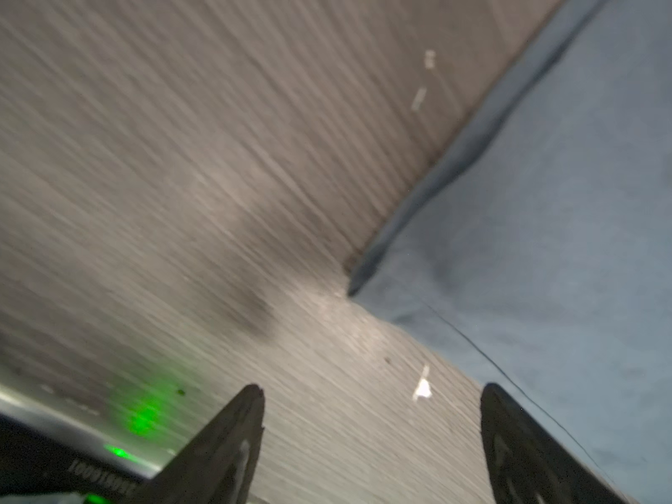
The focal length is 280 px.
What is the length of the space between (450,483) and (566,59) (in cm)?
20.7

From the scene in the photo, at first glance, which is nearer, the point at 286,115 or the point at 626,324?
the point at 286,115

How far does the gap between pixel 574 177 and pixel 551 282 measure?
0.144 feet

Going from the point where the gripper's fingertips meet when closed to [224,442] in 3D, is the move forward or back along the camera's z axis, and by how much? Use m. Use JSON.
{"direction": "back", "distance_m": 0.018}

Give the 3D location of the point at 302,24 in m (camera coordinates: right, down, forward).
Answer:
(-0.009, -0.061, 0.080)

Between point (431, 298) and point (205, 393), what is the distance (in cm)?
10.1

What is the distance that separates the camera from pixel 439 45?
83 mm

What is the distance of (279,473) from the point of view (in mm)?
148

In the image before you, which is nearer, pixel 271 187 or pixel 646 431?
pixel 271 187

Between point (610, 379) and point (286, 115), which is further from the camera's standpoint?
point (610, 379)

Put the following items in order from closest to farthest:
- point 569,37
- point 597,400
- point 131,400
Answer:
point 569,37
point 131,400
point 597,400

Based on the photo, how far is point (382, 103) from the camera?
0.291 feet

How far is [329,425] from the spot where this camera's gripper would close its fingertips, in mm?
55

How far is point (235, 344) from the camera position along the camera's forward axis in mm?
118

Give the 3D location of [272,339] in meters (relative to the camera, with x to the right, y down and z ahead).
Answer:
(-0.025, 0.033, 0.119)

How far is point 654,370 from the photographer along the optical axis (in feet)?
0.465

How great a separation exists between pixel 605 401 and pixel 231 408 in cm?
19.8

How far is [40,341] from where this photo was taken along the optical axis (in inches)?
4.39

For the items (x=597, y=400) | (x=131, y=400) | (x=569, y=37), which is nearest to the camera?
(x=569, y=37)

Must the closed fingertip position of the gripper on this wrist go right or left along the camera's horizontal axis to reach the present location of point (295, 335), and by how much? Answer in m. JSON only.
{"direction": "left", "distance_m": 0.026}

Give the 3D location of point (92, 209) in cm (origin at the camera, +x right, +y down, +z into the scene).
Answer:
(-7.4, -1.3, 9.6)

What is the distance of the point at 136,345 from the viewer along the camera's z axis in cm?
11.5

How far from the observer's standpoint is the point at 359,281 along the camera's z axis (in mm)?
112

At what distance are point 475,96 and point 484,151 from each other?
1.8 centimetres

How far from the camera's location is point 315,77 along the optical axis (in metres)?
0.085

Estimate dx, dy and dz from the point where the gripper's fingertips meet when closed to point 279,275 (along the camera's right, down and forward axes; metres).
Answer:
(-0.030, -0.039, 0.013)
